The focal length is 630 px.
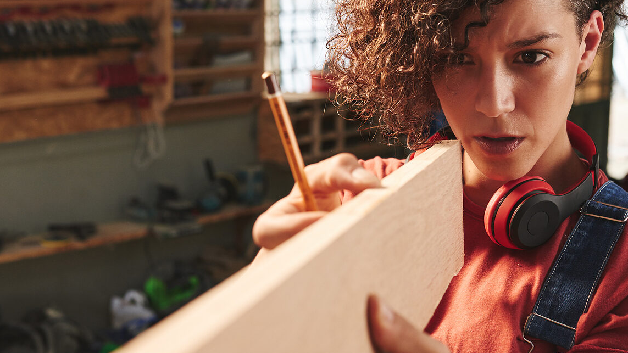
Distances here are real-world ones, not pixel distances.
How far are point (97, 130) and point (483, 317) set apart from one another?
152 inches

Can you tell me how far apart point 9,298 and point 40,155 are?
0.95m

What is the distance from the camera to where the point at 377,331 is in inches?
21.4

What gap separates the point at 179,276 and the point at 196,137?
1.13 meters

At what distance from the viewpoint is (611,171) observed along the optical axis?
6428mm

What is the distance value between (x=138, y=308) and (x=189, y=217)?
27.5 inches

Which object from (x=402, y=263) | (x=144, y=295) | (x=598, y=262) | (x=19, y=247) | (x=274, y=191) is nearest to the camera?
(x=402, y=263)

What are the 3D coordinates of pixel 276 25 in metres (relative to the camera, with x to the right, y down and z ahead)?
(-0.31, -1.25, 5.25)

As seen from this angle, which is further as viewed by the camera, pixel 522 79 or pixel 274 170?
pixel 274 170

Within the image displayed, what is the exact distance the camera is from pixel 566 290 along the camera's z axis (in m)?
0.89

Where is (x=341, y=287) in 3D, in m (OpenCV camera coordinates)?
(0.02, 0.09, 0.49)

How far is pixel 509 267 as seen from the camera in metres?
0.98

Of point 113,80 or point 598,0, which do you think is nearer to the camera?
point 598,0

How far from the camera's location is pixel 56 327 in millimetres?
3592

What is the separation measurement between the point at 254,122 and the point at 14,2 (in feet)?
7.26

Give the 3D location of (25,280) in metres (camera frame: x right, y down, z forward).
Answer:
(-1.88, 0.68, 4.06)

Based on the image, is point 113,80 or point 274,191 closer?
point 113,80

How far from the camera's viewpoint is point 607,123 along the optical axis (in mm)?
3625

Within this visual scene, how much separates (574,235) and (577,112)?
2.93m

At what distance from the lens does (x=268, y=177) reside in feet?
18.0

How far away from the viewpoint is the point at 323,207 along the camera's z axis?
85cm

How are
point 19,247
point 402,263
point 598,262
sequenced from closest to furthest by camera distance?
1. point 402,263
2. point 598,262
3. point 19,247

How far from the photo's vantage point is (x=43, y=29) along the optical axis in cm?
375
